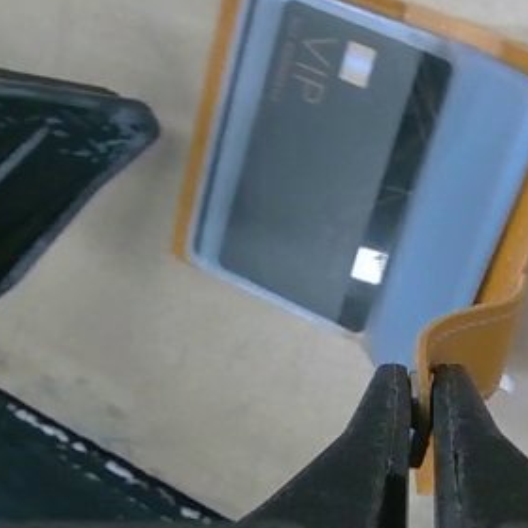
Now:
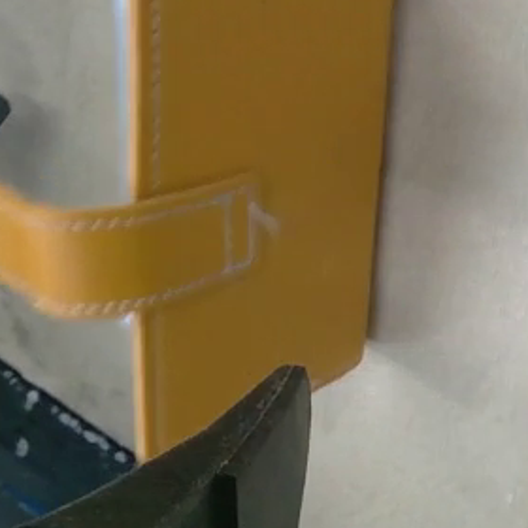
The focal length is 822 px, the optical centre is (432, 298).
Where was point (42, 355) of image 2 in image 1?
[2, 352]
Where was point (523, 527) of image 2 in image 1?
hidden
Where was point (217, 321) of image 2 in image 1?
moved
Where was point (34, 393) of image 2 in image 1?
out of view
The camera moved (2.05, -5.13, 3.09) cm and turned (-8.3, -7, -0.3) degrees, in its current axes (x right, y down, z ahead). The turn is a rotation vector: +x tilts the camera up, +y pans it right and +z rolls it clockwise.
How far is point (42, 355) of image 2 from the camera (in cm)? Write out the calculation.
Same point in image 1: (2, 352)
Lens distortion: small
Corrected for the turn = (2, 352) rotated by (8.3, 7, 0.3) degrees = (123, 231)
Disparity in y = 231 − 355 = -124 px
Pixels from centre = 231 − 298 = -67 px
Depth = (focal length × move down − pixels from centre × move ahead) / disparity = (822 × (-5.13) − (-67) × 3.09) / (-124) = (-4216.86 − (-207.03)) / (-124) = -4009.83 / (-124) = 32.3 cm
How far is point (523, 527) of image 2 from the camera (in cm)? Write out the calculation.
Same point in image 1: hidden, so can't triangulate
Depth by eye ≈ 22.7 cm
